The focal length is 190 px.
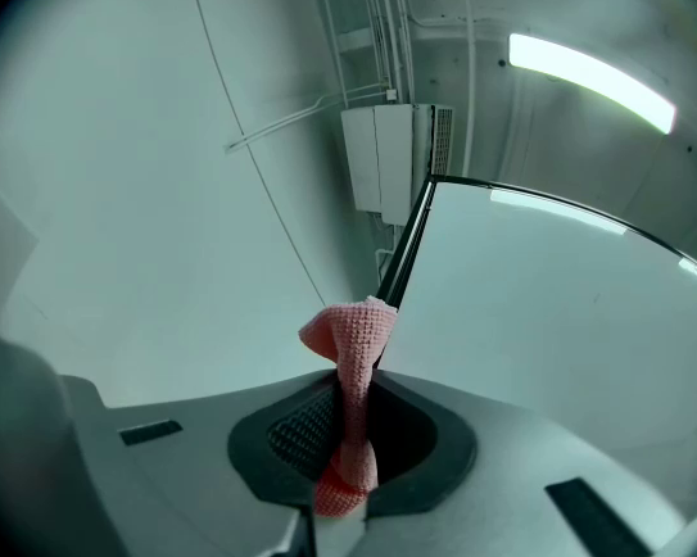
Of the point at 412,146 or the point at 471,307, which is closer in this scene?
the point at 471,307

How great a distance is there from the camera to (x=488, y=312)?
12.1 centimetres

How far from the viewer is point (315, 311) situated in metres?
1.862

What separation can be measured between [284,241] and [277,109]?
86.9cm

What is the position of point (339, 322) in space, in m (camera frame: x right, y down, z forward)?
(-0.005, 0.022, 0.095)

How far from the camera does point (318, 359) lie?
2.106 metres

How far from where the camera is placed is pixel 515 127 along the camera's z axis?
103.6cm

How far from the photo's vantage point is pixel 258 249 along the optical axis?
1.137 m

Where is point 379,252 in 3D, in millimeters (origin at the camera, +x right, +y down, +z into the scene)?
(324, -279, 2013)

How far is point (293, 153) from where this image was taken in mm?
1178

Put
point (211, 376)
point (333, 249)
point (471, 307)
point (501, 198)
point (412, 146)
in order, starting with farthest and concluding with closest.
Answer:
point (333, 249) → point (412, 146) → point (211, 376) → point (501, 198) → point (471, 307)

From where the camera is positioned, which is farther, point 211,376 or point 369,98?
point 369,98

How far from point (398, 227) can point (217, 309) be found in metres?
1.587

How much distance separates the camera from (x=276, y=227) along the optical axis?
122.9cm

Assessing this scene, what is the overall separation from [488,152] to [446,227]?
194.1 cm

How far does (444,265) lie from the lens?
156mm

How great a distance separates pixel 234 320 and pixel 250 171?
0.864m

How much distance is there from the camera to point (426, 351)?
0.379 ft

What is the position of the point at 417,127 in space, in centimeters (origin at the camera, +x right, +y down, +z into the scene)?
(46.1, -103.4, 107.6)

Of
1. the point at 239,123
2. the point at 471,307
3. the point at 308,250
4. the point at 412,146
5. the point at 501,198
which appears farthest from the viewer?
the point at 308,250

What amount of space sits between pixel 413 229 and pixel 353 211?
2.055 metres

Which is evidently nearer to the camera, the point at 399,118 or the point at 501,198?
the point at 501,198

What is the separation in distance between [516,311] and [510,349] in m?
0.033
